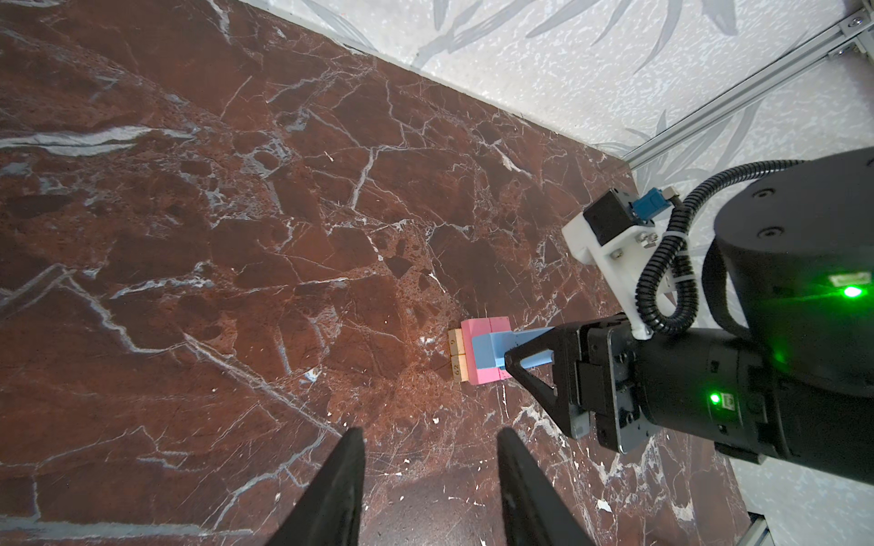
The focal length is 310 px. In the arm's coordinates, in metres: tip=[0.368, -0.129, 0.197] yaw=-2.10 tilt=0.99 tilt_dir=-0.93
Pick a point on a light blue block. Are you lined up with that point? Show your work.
Light blue block: at (493, 344)
Where the gripper would land if it went straight down: (311, 429)
Gap right in the picture ≈ 0.139 m
Gap up in the picture ≈ 0.065 m
Picture right, in the arm's axes = (cos(yaw), sin(yaw)) = (cos(-2.10), sin(-2.10)) = (-0.505, -0.863)
Picture up, in the arm's axes = (-sin(yaw), cos(yaw)) = (0.863, -0.505)
Move = gap right · picture right + gap up · picture up = 0.139 · (-0.505, -0.863) + 0.065 · (0.863, -0.505) = (-0.014, -0.153) m
New position = tip + move = (0.368, -0.129) + (-0.014, -0.153) = (0.354, -0.282) m
Length of the move = √((-0.014)² + (-0.153)²) = 0.154 m
Lined up (within 0.02 m)? 0.154 ≥ 0.02, so no
